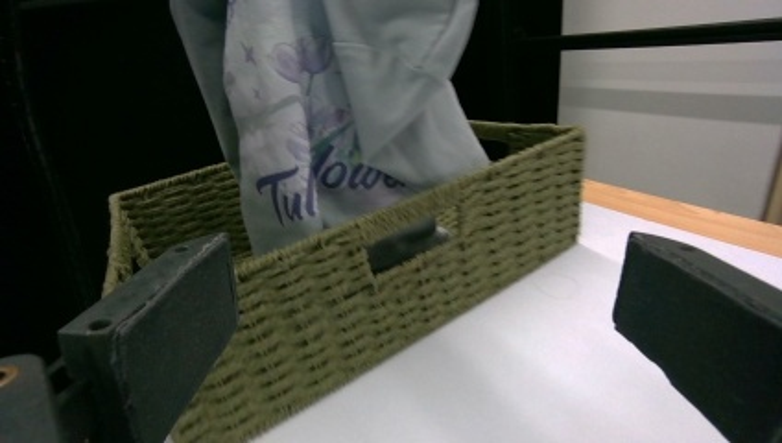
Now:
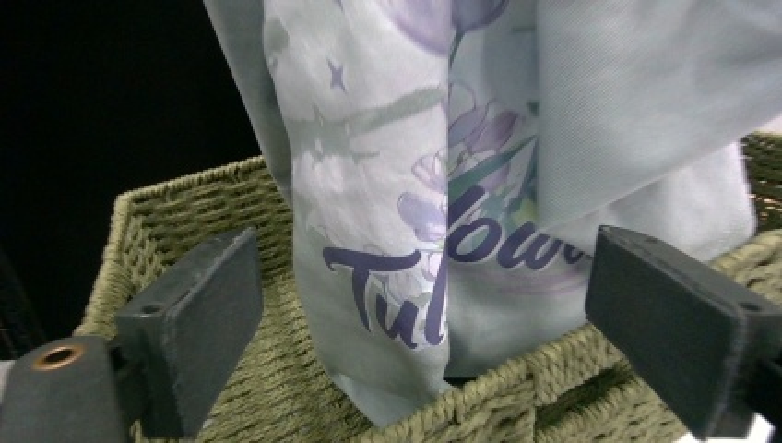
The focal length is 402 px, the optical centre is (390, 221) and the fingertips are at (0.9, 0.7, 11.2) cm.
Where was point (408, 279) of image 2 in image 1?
[295, 181]
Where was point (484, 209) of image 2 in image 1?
[336, 157]
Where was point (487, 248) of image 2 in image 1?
[341, 178]
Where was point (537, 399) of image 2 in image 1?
[363, 240]
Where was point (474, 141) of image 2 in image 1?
[325, 122]
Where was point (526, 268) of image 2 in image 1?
[364, 188]
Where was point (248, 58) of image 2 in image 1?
[215, 90]
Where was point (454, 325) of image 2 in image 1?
[329, 222]
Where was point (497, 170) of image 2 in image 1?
[339, 137]
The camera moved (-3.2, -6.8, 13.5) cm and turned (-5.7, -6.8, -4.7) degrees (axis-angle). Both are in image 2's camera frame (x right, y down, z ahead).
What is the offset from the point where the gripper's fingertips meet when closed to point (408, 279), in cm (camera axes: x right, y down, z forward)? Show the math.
Match in image 1: (295, 181)
Lens distortion: small
Without the rotation = (295, 181) rotated by (5.7, 6.8, 4.7) degrees = (348, 136)
Shift in y = 136 - 279 = -143 px
Pixels from centre = 136 - 221 = -85 px
Depth = (focal length · move down - pixels from centre · move ahead) / shift = (402 · (-6.8) - (-85) · 13.5) / (-143) = (-2733.6 - (-1147.5)) / (-143) = -1586.1 / (-143) = 11.1 cm
Right of the camera = (x - centre x) · depth / focal length = (408 - 390) · 11.1 / 402 = 0.5 cm
Down from the camera = (y - centre y) · depth / focal length = (279 - 221) · 11.1 / 402 = 1.6 cm
From the fingertips = (right, down, depth) - fingertips = (0.5, 1.6, 11.1) - (0.9, 0.7, 11.2) = (-0.4, 0.9, -0.1) cm
Between the fingers? yes
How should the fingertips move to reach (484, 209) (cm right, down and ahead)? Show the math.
Match in image 1: (336, 157)
Lens distortion: small
Without the rotation = (336, 157) rotated by (5.7, 6.8, 4.7) degrees = (391, 114)
Shift in y = 114 - 209 = -95 px
Pixels from centre = 114 - 221 = -107 px
Depth = (focal length · move down - pixels from centre · move ahead) / shift = (402 · (-6.8) - (-107) · 13.5) / (-95) = (-2733.6 - (-1444.5)) / (-95) = -1289.1 / (-95) = 13.6 cm
Right of the camera = (x - centre x) · depth / focal length = (484 - 390) · 13.6 / 402 = 3.2 cm
Down from the camera = (y - centre y) · depth / focal length = (209 - 221) · 13.6 / 402 = -0.4 cm
From the fingertips = (right, down, depth) - fingertips = (3.2, -0.4, 13.6) - (0.9, 0.7, 11.2) = (2.3, -1.1, 2.4) cm
Between the fingers? no
